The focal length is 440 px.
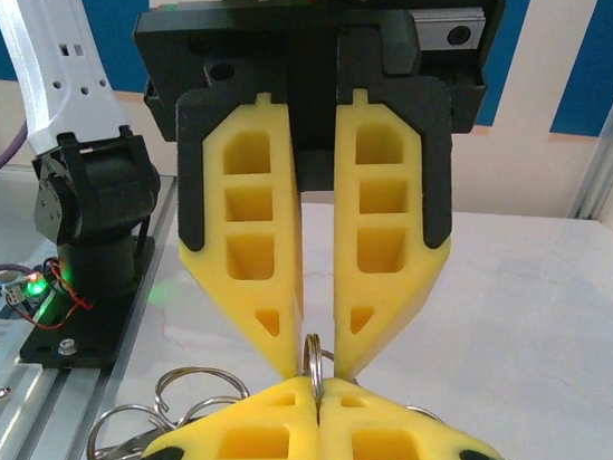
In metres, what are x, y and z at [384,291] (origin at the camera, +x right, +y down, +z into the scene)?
(0.017, 0.013, 0.092)

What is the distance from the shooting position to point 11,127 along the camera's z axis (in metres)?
0.64

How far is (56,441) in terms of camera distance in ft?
0.91

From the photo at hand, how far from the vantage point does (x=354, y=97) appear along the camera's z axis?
0.328 ft

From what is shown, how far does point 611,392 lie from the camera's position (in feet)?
1.23

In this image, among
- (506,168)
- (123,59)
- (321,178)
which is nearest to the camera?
(321,178)

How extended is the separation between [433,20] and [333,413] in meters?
0.10

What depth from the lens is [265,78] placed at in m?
0.10

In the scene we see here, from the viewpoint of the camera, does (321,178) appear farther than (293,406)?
Yes

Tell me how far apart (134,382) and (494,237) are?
20.53 inches

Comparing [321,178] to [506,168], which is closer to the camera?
[321,178]

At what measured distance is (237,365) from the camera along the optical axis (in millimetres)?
354

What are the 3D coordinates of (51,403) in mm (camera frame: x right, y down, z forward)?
(-178, 122, 304)

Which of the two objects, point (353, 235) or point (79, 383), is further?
point (79, 383)

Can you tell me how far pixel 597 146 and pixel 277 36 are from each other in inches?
33.03

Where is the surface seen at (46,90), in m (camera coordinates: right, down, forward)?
(-0.183, -0.098, 0.313)

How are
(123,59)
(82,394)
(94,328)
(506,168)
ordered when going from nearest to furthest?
(82,394) < (94,328) < (123,59) < (506,168)

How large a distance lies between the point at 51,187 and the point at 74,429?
0.17 meters

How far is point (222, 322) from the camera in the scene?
1.316 feet

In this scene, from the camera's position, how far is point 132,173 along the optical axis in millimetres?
352

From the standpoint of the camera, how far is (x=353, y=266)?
94 mm

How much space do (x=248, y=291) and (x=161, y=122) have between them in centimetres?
7.0

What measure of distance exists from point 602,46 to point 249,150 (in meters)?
0.79
